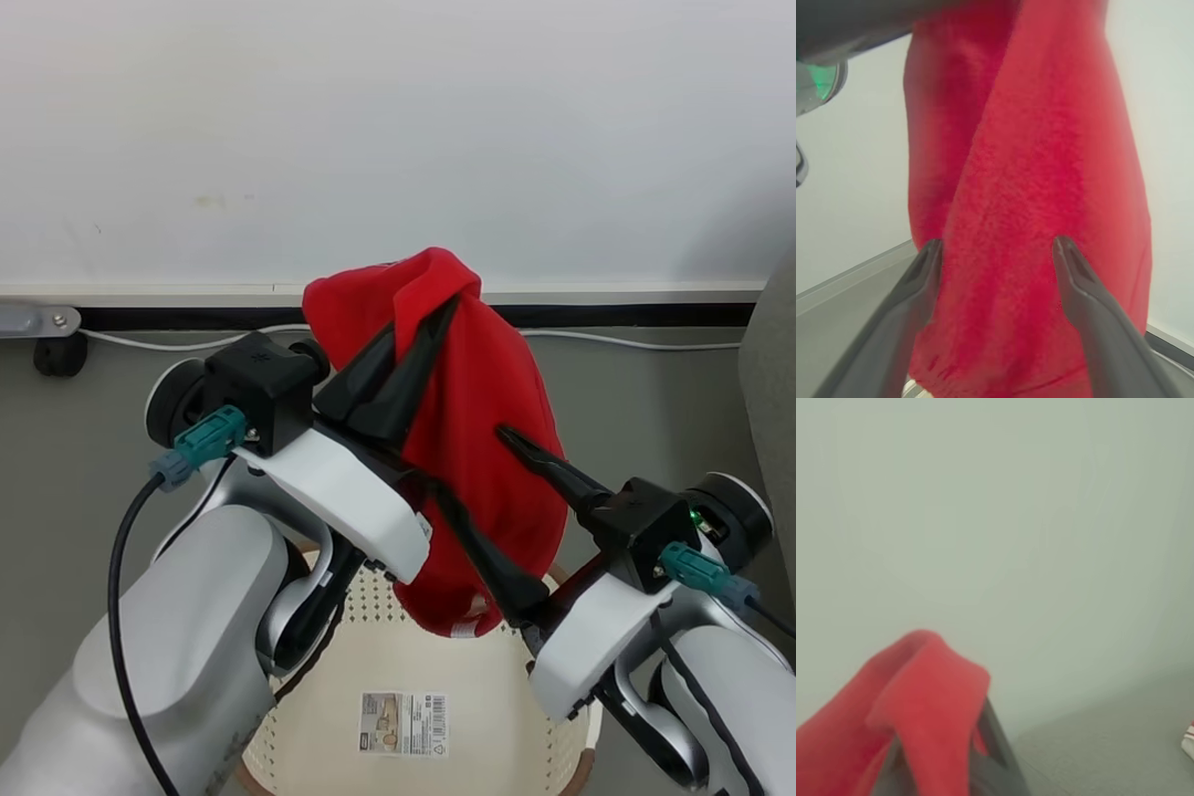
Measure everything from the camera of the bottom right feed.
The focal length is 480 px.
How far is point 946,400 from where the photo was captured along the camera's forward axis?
62.2cm

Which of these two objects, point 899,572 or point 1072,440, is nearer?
point 899,572

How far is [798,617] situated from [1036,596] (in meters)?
0.40

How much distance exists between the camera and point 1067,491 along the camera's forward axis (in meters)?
0.79

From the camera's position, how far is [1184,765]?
57.7 centimetres

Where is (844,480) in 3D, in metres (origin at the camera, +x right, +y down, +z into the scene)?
(-0.175, -0.136, 0.565)

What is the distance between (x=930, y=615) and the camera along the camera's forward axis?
69.0 cm

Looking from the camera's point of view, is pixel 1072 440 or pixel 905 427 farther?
pixel 1072 440

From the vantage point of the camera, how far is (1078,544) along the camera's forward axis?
84.2 cm

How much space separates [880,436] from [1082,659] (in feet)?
1.89

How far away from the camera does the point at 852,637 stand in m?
0.62

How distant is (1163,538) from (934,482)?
54.4 cm

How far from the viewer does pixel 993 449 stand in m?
0.68

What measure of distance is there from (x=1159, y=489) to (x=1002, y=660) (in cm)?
43.9

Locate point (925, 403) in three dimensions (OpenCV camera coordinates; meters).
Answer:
(-0.084, -0.234, 0.606)

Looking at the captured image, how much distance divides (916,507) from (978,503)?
10.0cm

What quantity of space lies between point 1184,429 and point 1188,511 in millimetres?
167

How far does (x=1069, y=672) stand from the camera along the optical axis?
93.8cm

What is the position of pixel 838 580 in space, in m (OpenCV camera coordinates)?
(-0.193, -0.022, 0.588)

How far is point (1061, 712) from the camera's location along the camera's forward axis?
3.150ft
